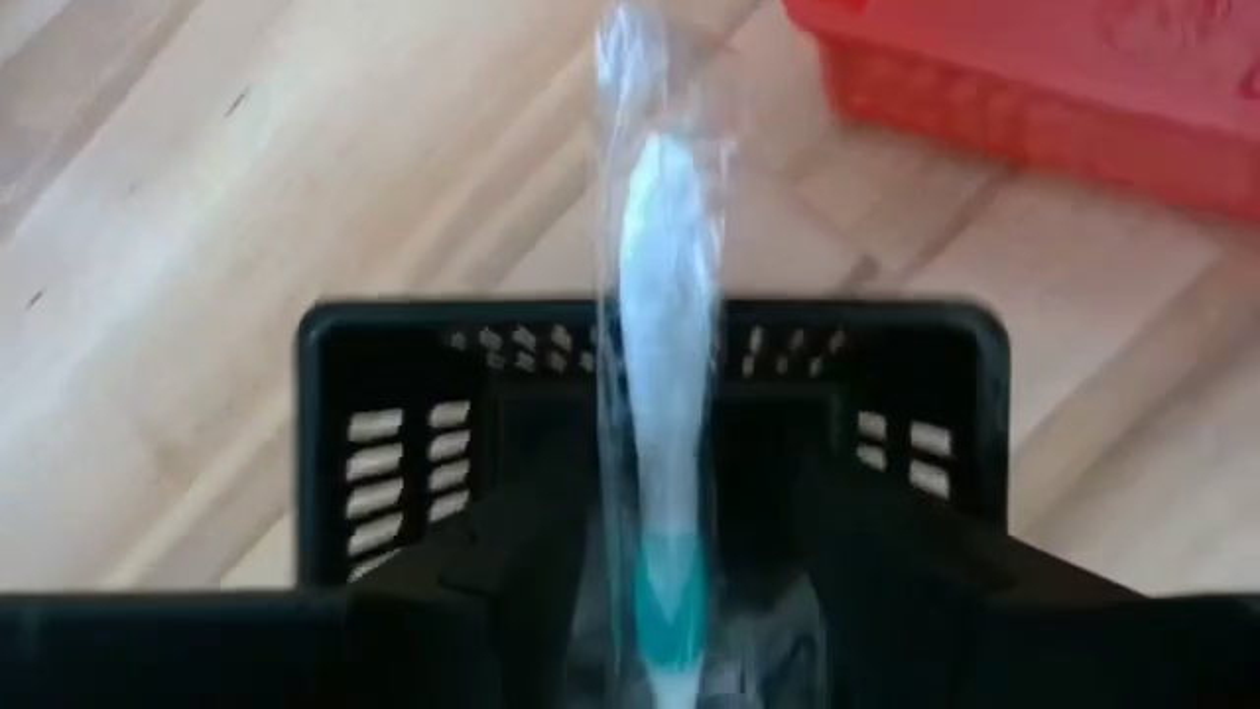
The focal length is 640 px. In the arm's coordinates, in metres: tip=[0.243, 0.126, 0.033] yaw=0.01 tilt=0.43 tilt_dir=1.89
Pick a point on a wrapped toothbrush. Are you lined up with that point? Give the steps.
Wrapped toothbrush: at (660, 296)
Going straight down, the gripper lands at: (694, 471)
Error right in the image ≈ -0.004 m
Error up in the image ≈ 0.026 m
Image right, in the arm's axes = (cos(yaw), sin(yaw)) = (cos(0.01), sin(0.01)) = (1.000, 0.010)
Image up, in the arm's axes = (-sin(yaw), cos(yaw)) = (-0.010, 1.000)
Move = error right × image right + error up × image up = -0.004 × (1.000, 0.010) + 0.026 × (-0.010, 1.000) = (-0.004, 0.026) m
New position = tip + move = (0.243, 0.126) + (-0.004, 0.026) = (0.239, 0.152) m
Distance to move = √((-0.004)² + 0.026²) = 0.026 m
Lined up (within 0.02 m)? 0.026 ≥ 0.02, so no
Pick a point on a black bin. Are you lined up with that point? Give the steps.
Black bin: at (532, 432)
Going straight down, the gripper lands at: (694, 471)
Error right in the image ≈ -0.040 m
Error up in the image ≈ 0.004 m
Image right, in the arm's axes = (cos(yaw), sin(yaw)) = (cos(0.01), sin(0.01)) = (1.000, 0.010)
Image up, in the arm's axes = (-sin(yaw), cos(yaw)) = (-0.010, 1.000)
Move = error right × image right + error up × image up = -0.040 × (1.000, 0.010) + 0.004 × (-0.010, 1.000) = (-0.040, 0.004) m
New position = tip + move = (0.243, 0.126) + (-0.040, 0.004) = (0.203, 0.130) m
Distance to move = √((-0.040)² + 0.004²) = 0.040 m
Lined up (within 0.02 m)? 0.040 ≥ 0.02, so no
